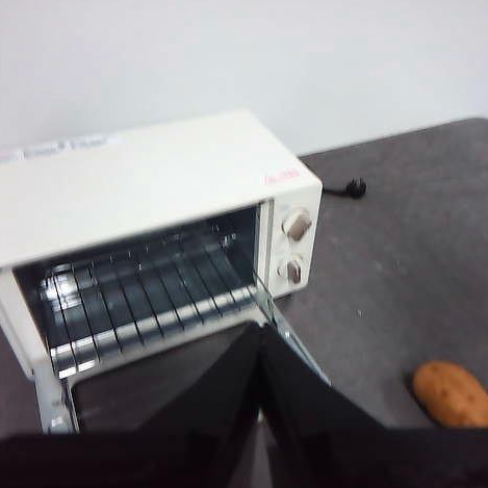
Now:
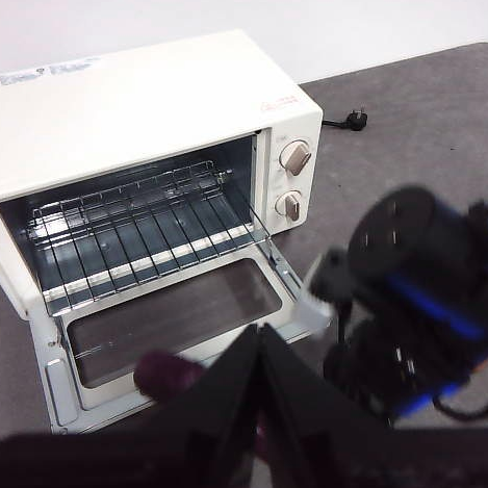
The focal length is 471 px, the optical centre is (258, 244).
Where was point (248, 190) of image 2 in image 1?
[251, 255]
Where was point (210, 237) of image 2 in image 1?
[214, 298]
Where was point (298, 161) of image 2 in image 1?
[299, 228]
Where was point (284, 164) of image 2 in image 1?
[286, 231]
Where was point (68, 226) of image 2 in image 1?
[77, 287]
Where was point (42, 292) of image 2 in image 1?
[49, 351]
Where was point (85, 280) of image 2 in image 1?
[92, 339]
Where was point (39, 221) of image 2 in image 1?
[50, 281]
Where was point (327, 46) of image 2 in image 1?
[327, 121]
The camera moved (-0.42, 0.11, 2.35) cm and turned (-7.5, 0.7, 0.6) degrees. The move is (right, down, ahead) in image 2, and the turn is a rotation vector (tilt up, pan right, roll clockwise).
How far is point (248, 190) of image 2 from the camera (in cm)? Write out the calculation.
Match in image 1: (251, 255)
Lens distortion: small
With the camera's turn undone = (251, 255) rotated by (7.5, -0.7, -0.6) degrees = (245, 193)
Parallax in x = 245 - 248 = -3 px, too small to triangulate
Estimated depth ≈ 57.7 cm
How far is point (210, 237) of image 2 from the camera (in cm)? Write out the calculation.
Match in image 1: (214, 298)
Lens distortion: small
With the camera's turn undone = (214, 298) rotated by (7.5, -0.7, -0.6) degrees = (209, 237)
Parallax in x = 209 - 210 = -1 px, too small to triangulate
Estimated depth ≈ 59.1 cm
